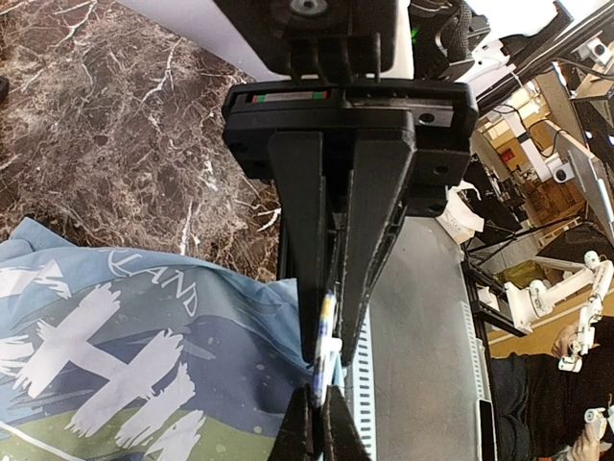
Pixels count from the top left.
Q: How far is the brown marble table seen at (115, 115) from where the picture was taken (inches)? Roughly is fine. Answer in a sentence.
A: The brown marble table seen at (115, 115) sits 13 in from the camera.
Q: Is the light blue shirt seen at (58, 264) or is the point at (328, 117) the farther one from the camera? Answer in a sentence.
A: From the camera's viewpoint, the farther of the light blue shirt seen at (58, 264) and the point at (328, 117) is the light blue shirt seen at (58, 264).
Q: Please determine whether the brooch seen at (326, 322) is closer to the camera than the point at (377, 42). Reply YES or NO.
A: NO.
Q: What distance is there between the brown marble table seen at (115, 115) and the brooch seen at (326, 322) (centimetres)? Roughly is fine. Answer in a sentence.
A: The distance from the brown marble table seen at (115, 115) to the brooch seen at (326, 322) is 36 cm.
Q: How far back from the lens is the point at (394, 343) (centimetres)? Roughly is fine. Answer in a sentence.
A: Relative to the camera, the point at (394, 343) sits at a depth of 45 cm.
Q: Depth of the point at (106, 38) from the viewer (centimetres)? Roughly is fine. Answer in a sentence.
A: In camera coordinates, the point at (106, 38) has a depth of 36 cm.
